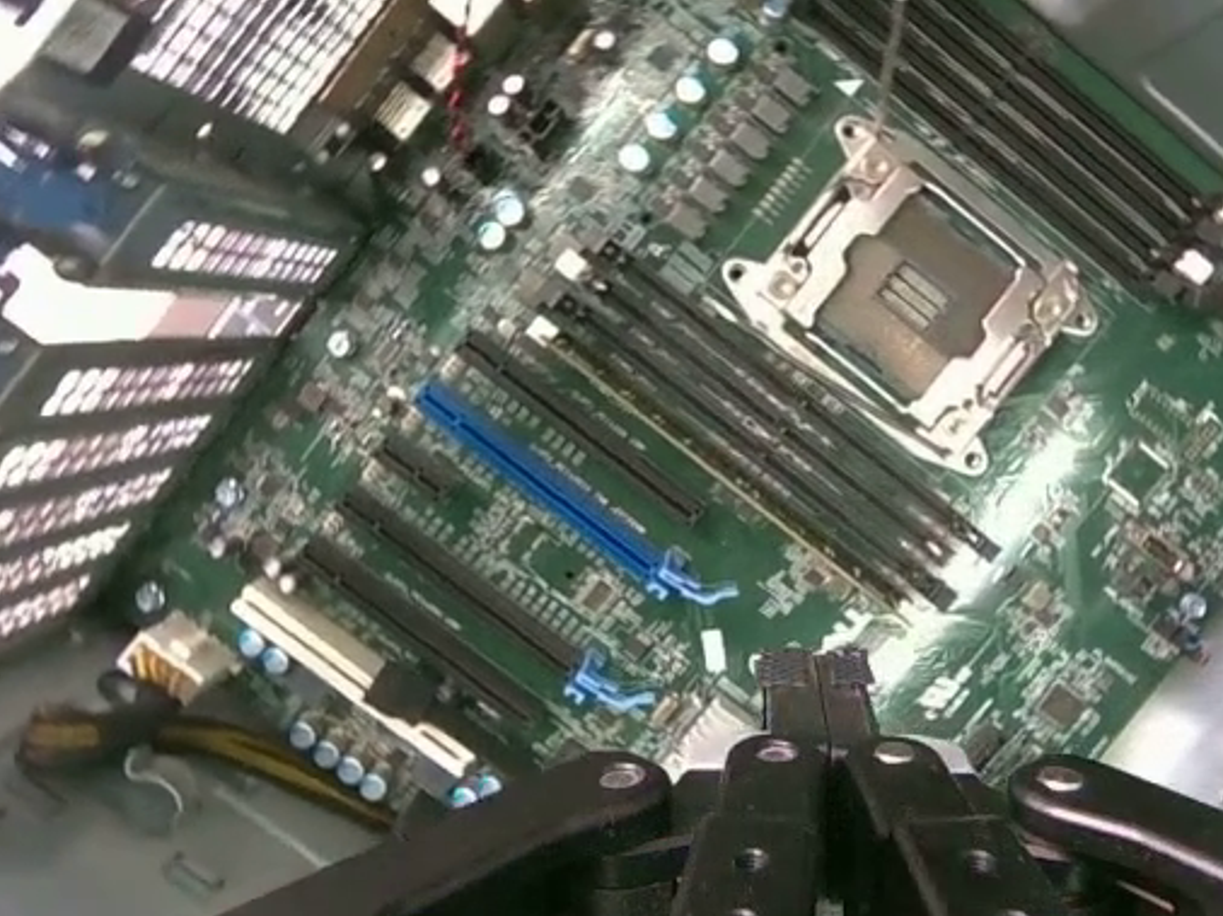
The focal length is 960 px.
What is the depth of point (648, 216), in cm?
29.4
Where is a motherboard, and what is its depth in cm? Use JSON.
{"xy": [772, 317], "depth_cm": 29.6}
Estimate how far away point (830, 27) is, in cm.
28.9
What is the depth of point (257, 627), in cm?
28.4
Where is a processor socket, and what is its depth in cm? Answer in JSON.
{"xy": [907, 291], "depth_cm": 29.7}
